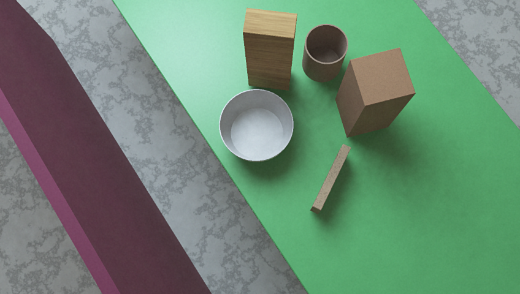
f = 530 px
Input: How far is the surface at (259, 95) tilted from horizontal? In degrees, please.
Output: 79
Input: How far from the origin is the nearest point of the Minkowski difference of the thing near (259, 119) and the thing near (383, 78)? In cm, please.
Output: 10
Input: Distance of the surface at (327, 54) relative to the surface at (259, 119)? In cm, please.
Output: 20
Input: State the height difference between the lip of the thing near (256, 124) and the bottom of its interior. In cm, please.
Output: 6
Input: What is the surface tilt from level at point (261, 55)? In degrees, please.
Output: 90
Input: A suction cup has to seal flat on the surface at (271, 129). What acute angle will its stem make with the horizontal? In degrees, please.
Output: 90
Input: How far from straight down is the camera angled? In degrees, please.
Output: 13
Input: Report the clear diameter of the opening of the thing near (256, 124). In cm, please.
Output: 14
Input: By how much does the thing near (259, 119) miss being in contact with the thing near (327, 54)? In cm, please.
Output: 9
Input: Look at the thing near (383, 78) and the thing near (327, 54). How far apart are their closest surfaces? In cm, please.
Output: 4
